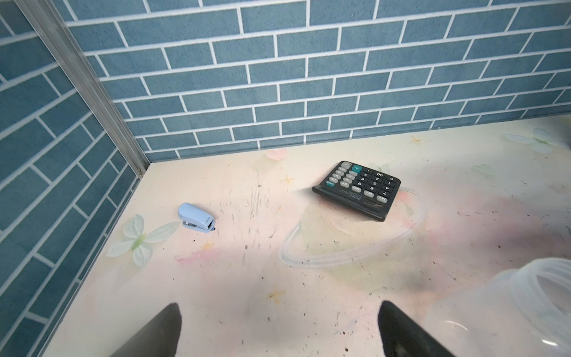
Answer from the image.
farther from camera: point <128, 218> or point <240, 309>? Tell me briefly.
Point <128, 218> is further away.
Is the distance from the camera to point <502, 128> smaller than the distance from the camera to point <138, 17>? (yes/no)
No.
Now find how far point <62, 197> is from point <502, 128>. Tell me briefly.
It's about 94.3cm.
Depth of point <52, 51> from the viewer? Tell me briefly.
Approximately 33.8cm.
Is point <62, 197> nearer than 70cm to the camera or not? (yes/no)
Yes.
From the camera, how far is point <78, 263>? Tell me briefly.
The camera is 35.7cm from point <78, 263>.
